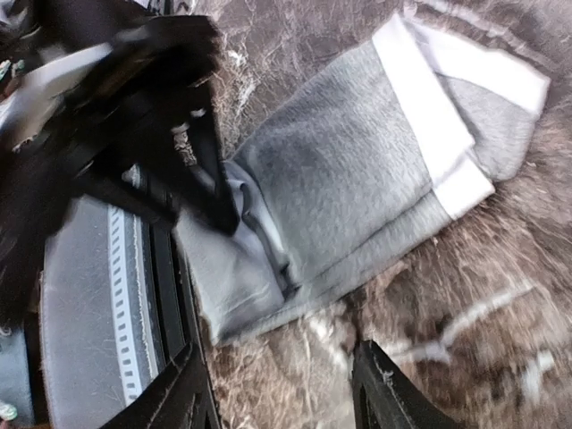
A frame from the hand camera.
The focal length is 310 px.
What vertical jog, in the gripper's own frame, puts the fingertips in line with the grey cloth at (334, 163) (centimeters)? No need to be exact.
5 centimeters up
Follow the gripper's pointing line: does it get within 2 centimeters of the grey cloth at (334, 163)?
nope
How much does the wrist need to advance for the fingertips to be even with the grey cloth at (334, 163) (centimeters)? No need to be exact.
7 centimeters
